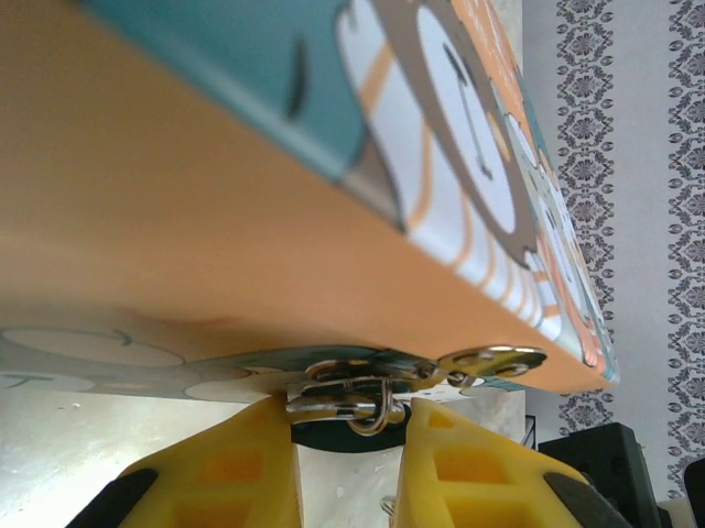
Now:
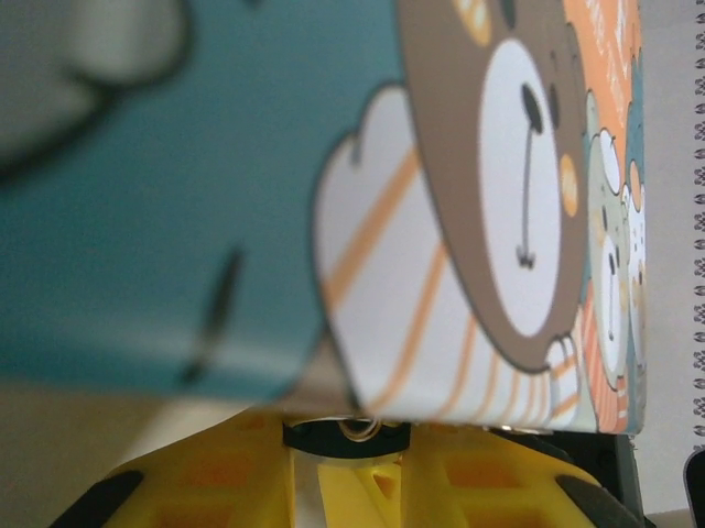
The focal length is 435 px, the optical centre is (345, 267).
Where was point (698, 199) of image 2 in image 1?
[672, 138]
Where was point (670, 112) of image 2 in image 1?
[644, 52]
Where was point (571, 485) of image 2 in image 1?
on the gripper
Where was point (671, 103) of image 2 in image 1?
[645, 43]
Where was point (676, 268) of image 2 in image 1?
[652, 209]
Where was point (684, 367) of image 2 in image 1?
[660, 305]
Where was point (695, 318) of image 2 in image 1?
[670, 256]
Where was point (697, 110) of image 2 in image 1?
[671, 48]
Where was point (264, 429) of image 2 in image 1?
on the gripper
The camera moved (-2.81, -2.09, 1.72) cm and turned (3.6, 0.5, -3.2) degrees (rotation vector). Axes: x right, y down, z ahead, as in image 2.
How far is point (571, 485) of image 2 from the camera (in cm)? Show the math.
Match in image 1: it moves with the camera, so can't triangulate
Estimated depth ≈ 6.0 cm
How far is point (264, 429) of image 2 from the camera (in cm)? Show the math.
Match in image 1: it moves with the camera, so can't triangulate
Estimated depth ≈ 7.8 cm
